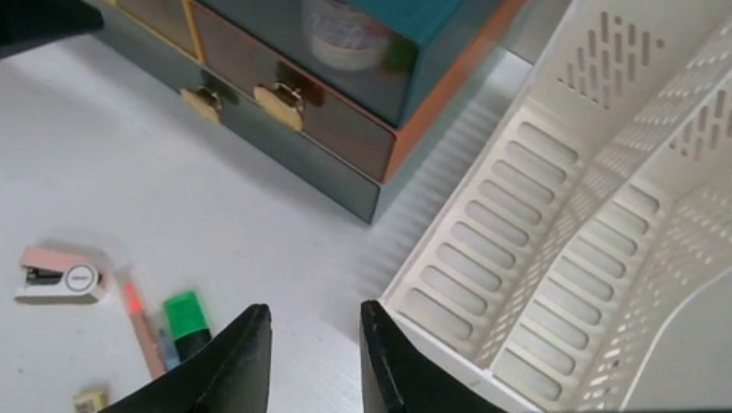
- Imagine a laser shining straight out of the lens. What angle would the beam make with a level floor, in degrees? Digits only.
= 66
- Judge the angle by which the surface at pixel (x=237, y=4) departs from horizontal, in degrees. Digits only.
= 89
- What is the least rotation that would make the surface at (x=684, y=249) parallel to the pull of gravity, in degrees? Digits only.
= 2
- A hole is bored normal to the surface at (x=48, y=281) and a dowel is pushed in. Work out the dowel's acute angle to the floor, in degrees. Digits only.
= 76
